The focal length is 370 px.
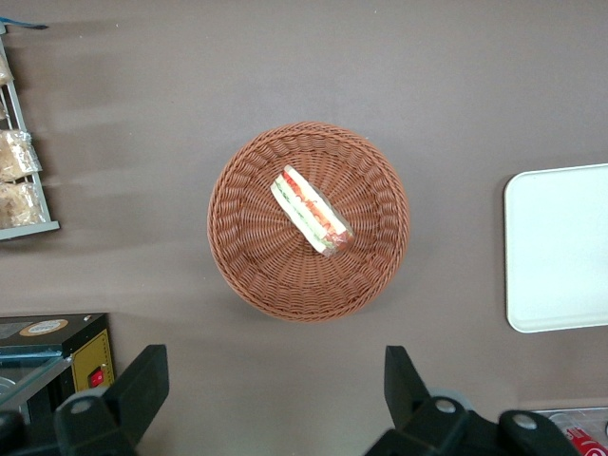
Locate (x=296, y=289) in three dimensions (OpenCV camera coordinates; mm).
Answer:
(-16, 90, 591)

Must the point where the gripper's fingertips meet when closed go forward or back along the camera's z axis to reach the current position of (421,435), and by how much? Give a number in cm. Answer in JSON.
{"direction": "back", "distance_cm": 7.4}

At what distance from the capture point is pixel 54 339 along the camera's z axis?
0.509 m

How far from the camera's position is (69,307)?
24.08 inches

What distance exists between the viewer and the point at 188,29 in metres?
0.547

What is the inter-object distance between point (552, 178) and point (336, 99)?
0.361m

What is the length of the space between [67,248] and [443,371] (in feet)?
2.162

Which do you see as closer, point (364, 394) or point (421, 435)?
point (421, 435)

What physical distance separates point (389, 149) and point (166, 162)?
35.0 cm

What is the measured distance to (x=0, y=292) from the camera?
1.997 feet

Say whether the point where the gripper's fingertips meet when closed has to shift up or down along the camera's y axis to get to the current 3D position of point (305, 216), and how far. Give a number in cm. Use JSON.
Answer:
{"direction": "up", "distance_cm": 7.5}

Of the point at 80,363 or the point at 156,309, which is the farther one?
the point at 156,309

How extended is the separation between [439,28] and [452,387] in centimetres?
57.9

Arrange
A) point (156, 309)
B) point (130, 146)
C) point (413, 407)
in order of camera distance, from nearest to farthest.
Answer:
point (413, 407), point (130, 146), point (156, 309)

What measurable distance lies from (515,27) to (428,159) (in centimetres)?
22.7

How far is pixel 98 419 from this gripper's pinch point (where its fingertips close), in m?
0.078

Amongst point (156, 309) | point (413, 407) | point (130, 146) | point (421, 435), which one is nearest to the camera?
point (421, 435)

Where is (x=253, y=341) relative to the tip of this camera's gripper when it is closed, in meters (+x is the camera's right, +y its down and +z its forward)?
(-0.078, 0.131, 0.457)

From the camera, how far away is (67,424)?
97 millimetres

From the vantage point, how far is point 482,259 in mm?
598

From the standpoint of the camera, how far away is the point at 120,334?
619 mm

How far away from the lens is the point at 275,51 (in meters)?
0.552

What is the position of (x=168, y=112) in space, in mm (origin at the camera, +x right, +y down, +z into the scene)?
(-212, -185, 565)

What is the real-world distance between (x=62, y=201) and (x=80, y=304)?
6.75 inches

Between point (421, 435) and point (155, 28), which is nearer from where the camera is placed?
point (421, 435)

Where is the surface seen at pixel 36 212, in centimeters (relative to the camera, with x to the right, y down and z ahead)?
(-41.4, -3.2, 56.1)

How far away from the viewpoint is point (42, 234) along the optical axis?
1.948ft
